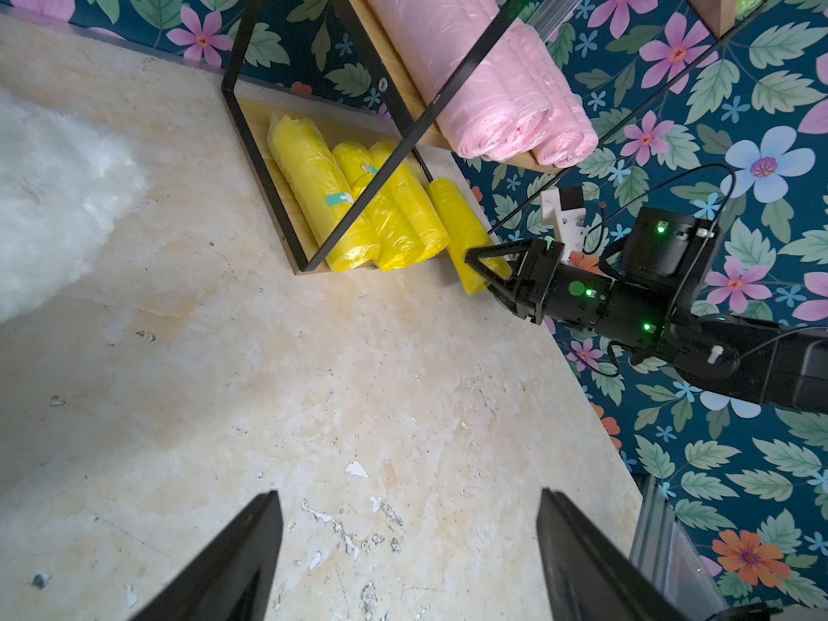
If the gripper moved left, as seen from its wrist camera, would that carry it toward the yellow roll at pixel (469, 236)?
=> no
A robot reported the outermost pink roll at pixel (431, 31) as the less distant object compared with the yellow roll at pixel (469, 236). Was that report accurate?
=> yes
